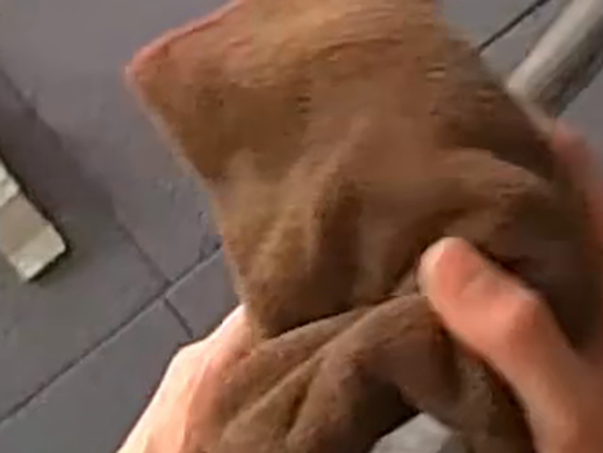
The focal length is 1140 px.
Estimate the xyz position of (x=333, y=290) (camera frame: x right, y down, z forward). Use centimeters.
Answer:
(1.1, 2.1, 37.9)

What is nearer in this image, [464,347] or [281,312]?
[464,347]

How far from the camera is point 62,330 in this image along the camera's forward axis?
1458 millimetres

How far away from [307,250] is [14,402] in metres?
1.17

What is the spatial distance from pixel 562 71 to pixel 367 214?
2.276 ft

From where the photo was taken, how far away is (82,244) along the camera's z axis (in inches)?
58.04

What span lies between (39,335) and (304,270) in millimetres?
1157

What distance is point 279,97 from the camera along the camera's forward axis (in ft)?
1.17

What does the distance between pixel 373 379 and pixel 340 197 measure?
0.06 m

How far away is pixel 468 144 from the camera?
0.32 meters

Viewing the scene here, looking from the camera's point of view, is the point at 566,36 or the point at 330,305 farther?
the point at 566,36

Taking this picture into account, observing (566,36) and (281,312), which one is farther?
(566,36)

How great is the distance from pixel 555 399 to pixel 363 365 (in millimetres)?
54

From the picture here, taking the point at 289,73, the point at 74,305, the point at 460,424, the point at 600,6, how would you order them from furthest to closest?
the point at 74,305 > the point at 600,6 > the point at 289,73 > the point at 460,424

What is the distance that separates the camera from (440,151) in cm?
31.8

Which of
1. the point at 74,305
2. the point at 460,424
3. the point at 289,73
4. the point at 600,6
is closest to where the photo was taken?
the point at 460,424

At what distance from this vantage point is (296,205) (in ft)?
1.17

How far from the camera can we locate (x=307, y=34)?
35.2 centimetres

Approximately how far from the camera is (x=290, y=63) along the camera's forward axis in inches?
13.93

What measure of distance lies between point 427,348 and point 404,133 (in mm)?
61

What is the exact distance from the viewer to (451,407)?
1.041ft

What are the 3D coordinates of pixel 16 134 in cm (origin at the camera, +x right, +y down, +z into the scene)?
(-37.5, -12.1, 148.1)

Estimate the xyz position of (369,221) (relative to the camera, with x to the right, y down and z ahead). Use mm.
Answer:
(20, -2, 341)
